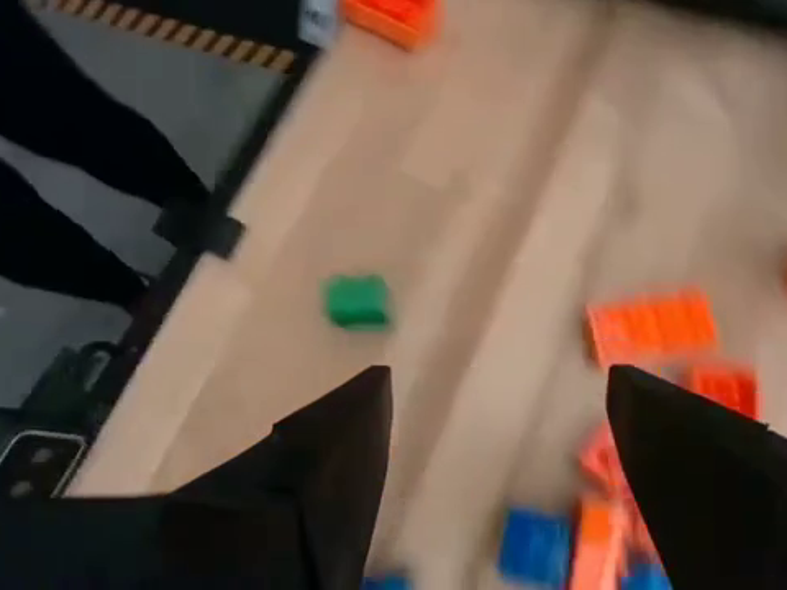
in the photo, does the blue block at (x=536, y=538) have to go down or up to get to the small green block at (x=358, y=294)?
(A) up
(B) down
(A)
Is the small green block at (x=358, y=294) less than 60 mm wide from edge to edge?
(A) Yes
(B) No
(A)
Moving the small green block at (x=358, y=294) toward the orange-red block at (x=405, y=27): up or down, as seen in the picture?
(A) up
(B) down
(A)
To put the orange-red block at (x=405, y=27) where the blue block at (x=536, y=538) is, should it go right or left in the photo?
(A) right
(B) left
(A)
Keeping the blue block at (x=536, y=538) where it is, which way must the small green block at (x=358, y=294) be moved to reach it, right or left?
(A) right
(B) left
(A)
